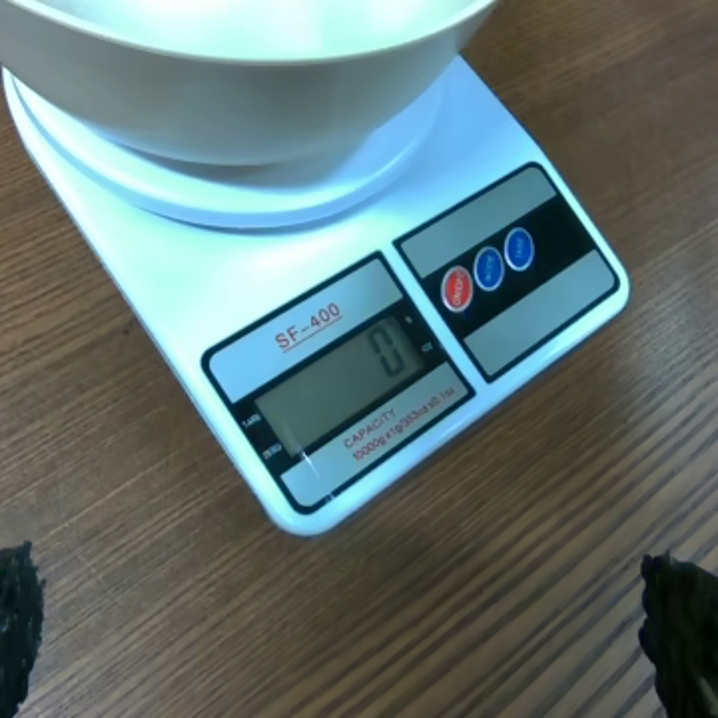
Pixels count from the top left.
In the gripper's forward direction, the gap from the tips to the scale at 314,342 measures 10.8cm.
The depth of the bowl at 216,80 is 12.9cm.
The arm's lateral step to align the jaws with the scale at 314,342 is 1.2cm left.
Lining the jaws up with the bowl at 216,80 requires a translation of 2.7cm left and 6.6cm up.
